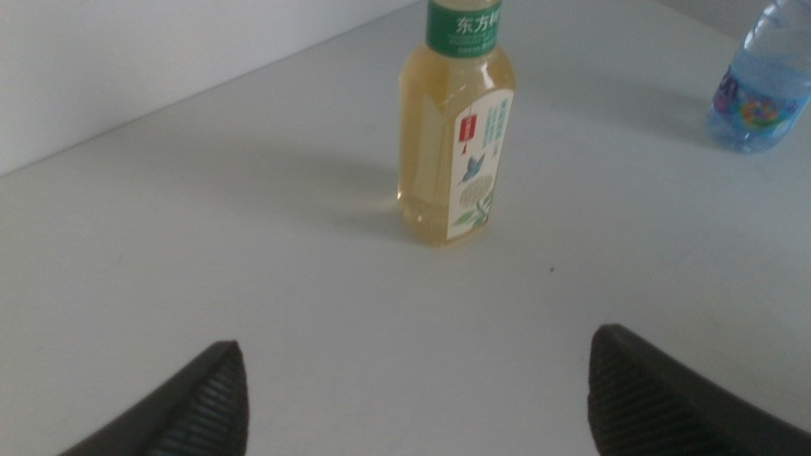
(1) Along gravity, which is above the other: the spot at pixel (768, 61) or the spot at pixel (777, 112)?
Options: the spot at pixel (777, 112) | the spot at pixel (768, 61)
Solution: the spot at pixel (768, 61)
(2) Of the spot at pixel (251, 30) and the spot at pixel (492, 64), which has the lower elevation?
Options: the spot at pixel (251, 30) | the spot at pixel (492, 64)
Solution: the spot at pixel (251, 30)
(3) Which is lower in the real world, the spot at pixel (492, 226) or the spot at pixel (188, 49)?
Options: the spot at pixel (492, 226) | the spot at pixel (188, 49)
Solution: the spot at pixel (492, 226)
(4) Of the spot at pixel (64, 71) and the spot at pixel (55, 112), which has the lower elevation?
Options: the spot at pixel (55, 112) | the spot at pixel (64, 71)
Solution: the spot at pixel (55, 112)
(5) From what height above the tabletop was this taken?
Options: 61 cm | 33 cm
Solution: 33 cm
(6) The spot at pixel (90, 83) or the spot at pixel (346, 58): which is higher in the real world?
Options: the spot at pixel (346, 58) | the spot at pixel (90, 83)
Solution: the spot at pixel (90, 83)
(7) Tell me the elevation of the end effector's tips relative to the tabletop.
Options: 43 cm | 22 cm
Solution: 22 cm
